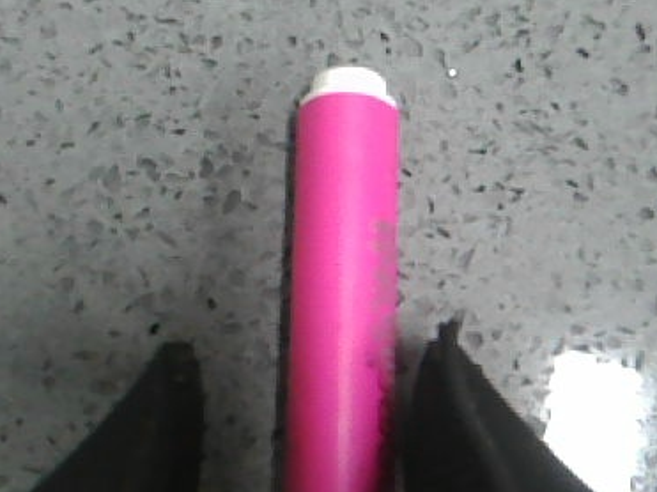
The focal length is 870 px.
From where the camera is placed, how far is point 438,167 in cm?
13.8

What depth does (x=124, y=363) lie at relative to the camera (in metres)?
0.133

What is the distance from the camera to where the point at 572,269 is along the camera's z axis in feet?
0.441

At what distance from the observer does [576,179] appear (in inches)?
5.39

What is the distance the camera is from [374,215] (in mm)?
122

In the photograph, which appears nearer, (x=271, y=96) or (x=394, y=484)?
(x=394, y=484)

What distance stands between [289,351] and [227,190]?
29 millimetres

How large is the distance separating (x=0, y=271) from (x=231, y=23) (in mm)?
54

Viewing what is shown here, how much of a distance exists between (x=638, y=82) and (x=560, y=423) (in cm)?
5.5

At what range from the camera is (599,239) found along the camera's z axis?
0.443 feet

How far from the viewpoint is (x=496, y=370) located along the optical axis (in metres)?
0.132

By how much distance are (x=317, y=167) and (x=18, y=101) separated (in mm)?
54

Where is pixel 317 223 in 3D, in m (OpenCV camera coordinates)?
(-0.001, -0.003, 0.122)

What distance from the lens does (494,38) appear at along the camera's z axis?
0.142 m

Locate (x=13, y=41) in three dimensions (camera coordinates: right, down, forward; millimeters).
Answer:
(-53, -34, 144)

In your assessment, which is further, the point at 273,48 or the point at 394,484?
the point at 273,48

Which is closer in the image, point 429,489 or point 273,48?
point 429,489

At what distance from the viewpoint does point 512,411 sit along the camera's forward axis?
97 millimetres

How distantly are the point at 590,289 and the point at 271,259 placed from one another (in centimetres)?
4.8

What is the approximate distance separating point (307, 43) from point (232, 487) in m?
0.070

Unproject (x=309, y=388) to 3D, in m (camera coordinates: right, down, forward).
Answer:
(-0.003, 0.019, 0.118)
